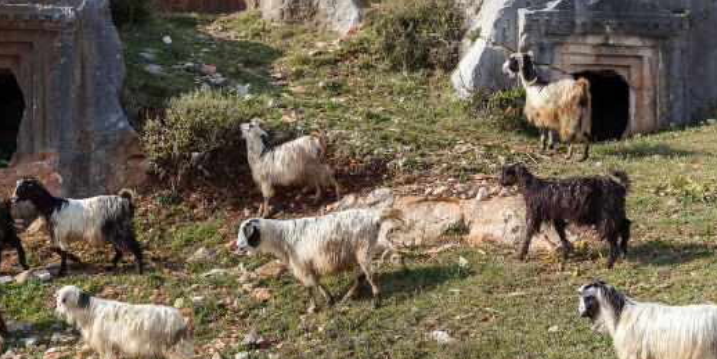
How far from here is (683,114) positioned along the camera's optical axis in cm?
1737

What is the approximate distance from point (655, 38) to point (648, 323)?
31.9 ft

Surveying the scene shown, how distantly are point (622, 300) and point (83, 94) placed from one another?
29.5ft

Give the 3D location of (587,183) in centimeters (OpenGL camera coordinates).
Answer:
(237, -4, -1136)

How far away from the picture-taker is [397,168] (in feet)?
47.1

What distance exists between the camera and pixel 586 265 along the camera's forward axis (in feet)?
37.1

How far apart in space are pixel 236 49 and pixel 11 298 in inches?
308

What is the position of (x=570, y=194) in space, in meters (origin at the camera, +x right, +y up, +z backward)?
(2.22, -0.16, -11.43)

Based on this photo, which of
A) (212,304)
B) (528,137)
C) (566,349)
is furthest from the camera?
(528,137)

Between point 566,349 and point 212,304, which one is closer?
point 566,349

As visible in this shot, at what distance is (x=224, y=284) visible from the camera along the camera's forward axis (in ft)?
39.0

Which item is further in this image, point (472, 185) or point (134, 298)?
point (472, 185)

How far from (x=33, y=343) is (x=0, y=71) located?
648cm

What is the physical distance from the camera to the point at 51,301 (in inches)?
465

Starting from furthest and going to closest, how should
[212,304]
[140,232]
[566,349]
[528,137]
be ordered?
[528,137]
[140,232]
[212,304]
[566,349]

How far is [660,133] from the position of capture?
1677 centimetres

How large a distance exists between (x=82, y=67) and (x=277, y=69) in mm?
3647

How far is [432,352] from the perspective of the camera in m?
9.79

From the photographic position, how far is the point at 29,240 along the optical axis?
45.2 feet

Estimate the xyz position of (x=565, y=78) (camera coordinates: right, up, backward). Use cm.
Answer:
(304, 149, -1605)

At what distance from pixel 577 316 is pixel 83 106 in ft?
26.6

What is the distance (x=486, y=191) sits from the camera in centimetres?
1355

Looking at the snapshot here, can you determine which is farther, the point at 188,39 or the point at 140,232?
the point at 188,39
